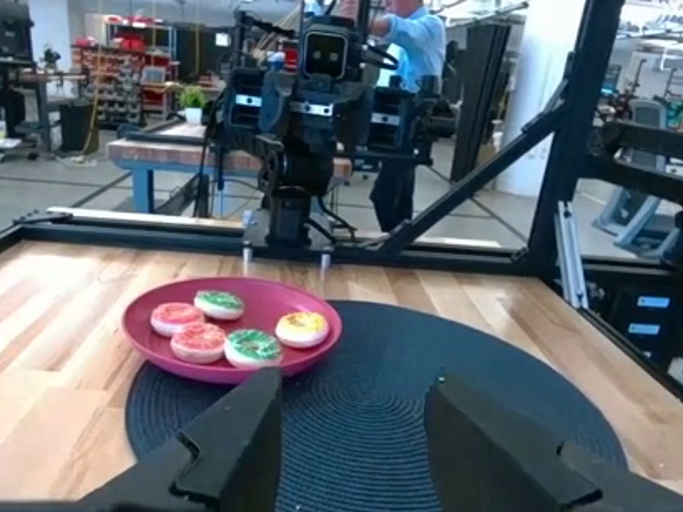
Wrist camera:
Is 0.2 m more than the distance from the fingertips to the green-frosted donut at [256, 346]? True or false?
False
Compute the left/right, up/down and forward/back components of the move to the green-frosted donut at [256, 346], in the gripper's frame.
Left: 0.062 m, down: 0.138 m and forward: 0.331 m
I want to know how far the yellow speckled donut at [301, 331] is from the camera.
0.501 m
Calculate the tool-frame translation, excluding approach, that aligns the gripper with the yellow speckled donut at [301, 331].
Left: 0.024 m and down: 0.138 m
